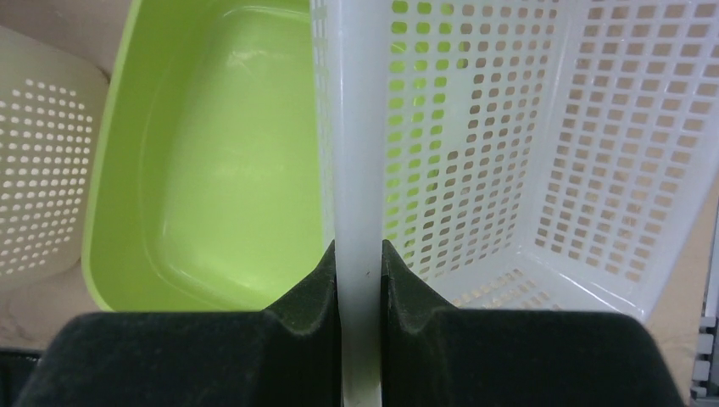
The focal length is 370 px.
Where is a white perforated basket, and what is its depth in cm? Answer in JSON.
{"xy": [53, 86], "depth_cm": 28.9}
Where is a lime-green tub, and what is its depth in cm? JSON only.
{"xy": [203, 231], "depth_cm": 39.5}
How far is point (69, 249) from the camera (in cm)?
36.6
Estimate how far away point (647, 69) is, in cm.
22.0
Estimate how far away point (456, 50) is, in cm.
21.0
